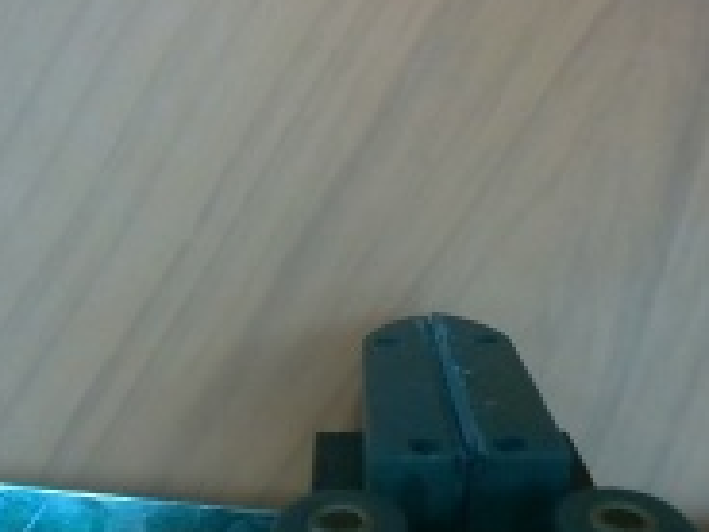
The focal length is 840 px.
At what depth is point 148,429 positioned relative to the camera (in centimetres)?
11.1

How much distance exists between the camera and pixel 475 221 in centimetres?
12.1

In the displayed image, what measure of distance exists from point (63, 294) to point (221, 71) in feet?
0.12

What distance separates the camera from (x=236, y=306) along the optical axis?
0.12 meters

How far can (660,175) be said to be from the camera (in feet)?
0.41

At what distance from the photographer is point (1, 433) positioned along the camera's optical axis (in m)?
0.11

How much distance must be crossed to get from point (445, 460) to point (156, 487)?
51 millimetres

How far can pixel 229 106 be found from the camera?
0.386 feet

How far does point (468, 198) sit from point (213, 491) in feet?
0.18

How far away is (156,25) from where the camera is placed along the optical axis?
0.386 feet

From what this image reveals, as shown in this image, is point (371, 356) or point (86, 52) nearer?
point (371, 356)

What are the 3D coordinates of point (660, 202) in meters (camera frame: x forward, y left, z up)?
(0.125, -0.046, 0.009)

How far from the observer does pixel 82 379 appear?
11.1 cm

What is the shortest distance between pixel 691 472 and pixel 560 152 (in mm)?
51

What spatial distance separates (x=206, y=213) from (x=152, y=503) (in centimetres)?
4.0

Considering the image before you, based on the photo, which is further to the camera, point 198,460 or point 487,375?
point 198,460

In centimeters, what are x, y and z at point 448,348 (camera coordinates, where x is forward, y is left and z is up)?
(9.3, -1.1, -0.9)

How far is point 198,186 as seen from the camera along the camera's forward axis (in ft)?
0.38

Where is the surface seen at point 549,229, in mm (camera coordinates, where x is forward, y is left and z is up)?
(122, -28, 5)

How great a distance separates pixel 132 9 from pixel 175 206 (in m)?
0.03
